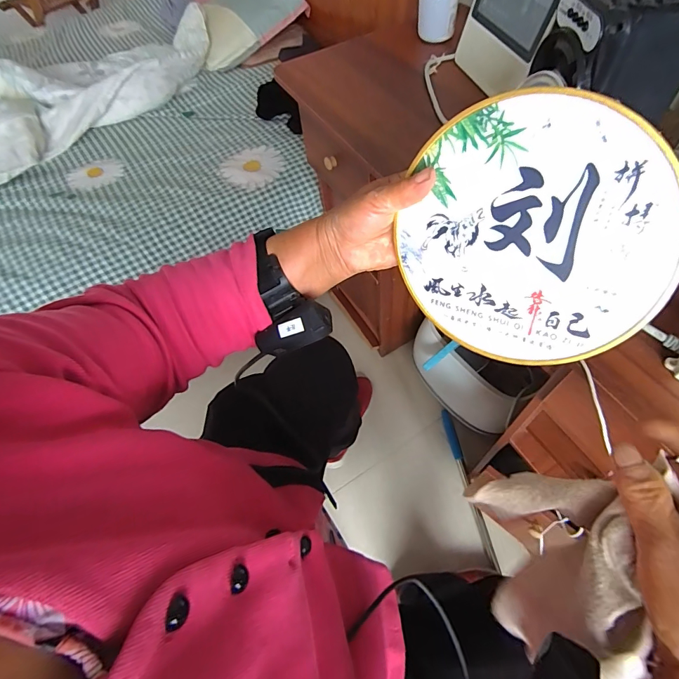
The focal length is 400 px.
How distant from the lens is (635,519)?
0.741ft

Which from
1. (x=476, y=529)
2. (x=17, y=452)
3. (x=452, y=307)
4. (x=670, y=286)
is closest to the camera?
(x=17, y=452)

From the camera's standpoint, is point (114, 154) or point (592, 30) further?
point (114, 154)

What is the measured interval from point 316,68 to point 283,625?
775 millimetres

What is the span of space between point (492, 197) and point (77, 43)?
6.333 ft

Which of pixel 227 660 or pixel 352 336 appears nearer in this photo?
pixel 227 660

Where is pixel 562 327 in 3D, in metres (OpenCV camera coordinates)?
(0.166, -0.010, 0.284)

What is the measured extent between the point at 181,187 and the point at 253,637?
0.920 m

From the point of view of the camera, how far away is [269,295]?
1.178 feet

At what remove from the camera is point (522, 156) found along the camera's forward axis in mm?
251

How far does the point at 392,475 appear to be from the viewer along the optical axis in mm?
1001

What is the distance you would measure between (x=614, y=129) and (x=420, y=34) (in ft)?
2.072

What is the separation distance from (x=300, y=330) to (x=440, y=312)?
0.125m

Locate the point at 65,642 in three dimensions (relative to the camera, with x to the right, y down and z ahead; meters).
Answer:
(-0.110, 0.122, 0.179)

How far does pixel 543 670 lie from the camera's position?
242mm

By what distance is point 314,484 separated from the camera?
0.487m

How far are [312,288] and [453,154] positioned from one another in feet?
0.558

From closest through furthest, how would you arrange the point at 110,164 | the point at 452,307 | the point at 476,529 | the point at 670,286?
the point at 670,286, the point at 452,307, the point at 476,529, the point at 110,164

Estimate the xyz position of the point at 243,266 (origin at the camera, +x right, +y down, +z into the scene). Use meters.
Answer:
(-0.084, -0.067, 0.355)

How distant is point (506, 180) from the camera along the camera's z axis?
0.859 ft

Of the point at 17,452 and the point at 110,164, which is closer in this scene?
the point at 17,452

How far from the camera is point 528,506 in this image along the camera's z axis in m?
0.295

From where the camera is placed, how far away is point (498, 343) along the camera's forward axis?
318 mm
